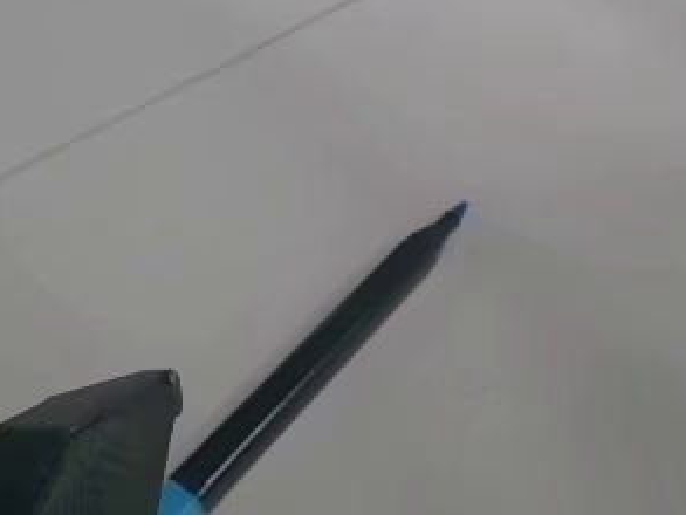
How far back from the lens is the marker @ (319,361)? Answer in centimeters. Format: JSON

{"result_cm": 20.4}

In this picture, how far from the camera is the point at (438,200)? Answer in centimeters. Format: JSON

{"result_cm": 24.0}

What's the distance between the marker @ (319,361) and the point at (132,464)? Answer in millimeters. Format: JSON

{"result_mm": 117}

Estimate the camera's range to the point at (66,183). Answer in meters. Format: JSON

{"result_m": 0.254}

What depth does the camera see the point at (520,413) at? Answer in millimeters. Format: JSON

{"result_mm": 194}

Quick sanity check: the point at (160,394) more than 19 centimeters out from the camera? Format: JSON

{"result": false}

